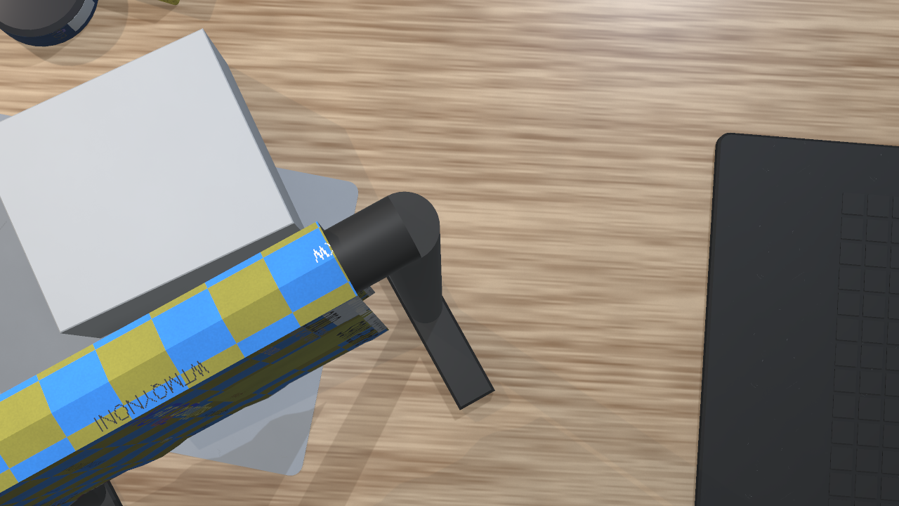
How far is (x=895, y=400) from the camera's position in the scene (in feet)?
2.881

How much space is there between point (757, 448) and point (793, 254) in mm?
147

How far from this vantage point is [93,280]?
2.631 feet

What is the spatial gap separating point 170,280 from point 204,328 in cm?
40.8

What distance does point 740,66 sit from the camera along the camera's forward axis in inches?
36.15

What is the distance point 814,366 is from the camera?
0.882 m

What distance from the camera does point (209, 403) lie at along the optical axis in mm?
487

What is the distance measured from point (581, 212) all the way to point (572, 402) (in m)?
0.144

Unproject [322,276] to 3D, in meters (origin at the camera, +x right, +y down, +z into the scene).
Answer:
(-0.044, 0.008, 0.412)

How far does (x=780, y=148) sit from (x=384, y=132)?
30.1 centimetres

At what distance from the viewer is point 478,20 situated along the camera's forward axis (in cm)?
92.1

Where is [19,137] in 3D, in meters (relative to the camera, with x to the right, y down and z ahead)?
(-0.295, -0.079, 0.812)

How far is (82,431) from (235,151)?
1.395 feet

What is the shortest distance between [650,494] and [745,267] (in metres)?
0.184

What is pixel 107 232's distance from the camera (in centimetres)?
80.5

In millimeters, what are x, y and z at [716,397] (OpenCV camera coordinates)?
(197, 107, 879)

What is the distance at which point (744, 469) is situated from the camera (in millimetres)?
873

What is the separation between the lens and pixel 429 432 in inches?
34.93
